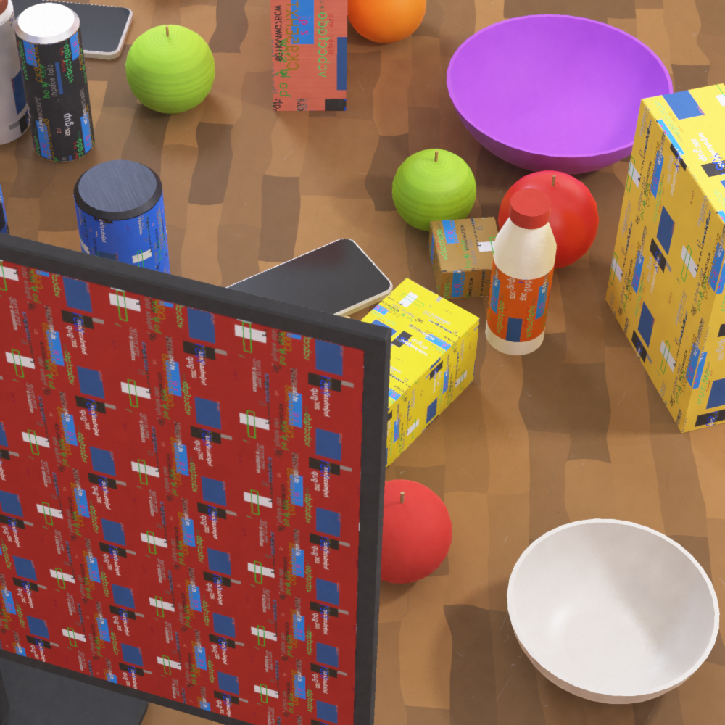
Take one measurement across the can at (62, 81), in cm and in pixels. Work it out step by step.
Physical size ≈ 5.2 cm
Edges: (24, 87), (86, 78)
Apparent size = √((86 - 24)² + (87 - 78)²) = 63 px
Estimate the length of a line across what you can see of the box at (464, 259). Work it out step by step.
Physical size ≈ 6.7 cm
Edges: (462, 219), (467, 297)
Apparent size = √((467 - 462)² + (297 - 219)²) = 78 px
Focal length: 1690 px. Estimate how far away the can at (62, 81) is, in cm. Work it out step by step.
Distance from the camera = focal length × physical size / apparent size = 1690 × 5.2 / 63 = 139.5 cm
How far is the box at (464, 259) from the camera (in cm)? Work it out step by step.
Distance from the camera = focal length × physical size / apparent size = 1690 × 6.7 / 78 = 145.2 cm
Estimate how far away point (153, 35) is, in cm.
147.0
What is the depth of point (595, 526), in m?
1.152
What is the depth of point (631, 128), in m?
1.480
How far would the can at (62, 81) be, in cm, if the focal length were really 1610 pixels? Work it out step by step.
Distance from the camera = focal length × physical size / apparent size = 1610 × 5.2 / 63 = 132.9 cm
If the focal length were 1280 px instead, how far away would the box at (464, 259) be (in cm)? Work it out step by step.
Distance from the camera = focal length × physical size / apparent size = 1280 × 6.7 / 78 = 109.9 cm
